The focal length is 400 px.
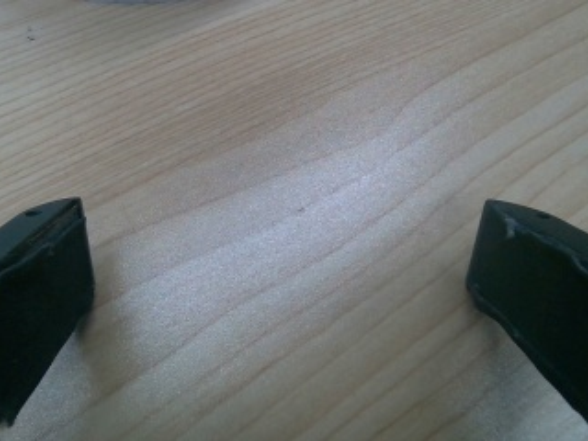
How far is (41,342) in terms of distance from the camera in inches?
2.59

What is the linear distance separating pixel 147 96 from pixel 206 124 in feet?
0.067

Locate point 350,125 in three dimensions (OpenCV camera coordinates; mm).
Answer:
(16, -28, 121)

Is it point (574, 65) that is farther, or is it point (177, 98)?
point (574, 65)

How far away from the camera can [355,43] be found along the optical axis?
0.132 metres

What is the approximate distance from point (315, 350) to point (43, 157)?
0.295 feet

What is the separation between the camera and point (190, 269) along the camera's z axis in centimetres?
10.0

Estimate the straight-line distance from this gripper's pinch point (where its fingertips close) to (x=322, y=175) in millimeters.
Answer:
17

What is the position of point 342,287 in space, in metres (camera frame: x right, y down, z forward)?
(0.012, 0.017, 0.103)

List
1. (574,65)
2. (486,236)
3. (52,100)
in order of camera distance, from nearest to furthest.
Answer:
(486,236), (52,100), (574,65)

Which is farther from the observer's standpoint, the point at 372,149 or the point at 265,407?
the point at 372,149

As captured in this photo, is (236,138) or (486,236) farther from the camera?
(236,138)

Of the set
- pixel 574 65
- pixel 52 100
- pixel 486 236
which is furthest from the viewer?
pixel 574 65

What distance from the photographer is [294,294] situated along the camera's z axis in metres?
0.101

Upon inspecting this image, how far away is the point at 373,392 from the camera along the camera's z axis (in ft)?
0.313

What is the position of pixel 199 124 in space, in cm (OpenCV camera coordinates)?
(-2.8, -2.8, 11.5)

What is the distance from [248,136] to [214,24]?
4.4 centimetres

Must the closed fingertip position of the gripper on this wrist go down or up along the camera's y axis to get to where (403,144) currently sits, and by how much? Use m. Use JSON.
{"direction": "up", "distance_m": 0.024}

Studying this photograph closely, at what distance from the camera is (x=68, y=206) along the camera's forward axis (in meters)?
0.076

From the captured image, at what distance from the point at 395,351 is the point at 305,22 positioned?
0.105 meters

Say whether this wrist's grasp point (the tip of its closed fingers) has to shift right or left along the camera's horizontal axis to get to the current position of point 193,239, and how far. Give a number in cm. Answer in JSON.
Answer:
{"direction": "left", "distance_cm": 2.5}

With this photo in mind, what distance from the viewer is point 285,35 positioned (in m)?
0.130

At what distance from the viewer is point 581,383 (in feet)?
0.228

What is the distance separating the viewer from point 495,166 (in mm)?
122

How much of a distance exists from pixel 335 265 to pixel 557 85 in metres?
0.097

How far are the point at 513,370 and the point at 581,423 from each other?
0.015 m

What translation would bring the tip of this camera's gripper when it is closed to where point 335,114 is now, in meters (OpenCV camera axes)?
(0.013, -0.034, 0.009)
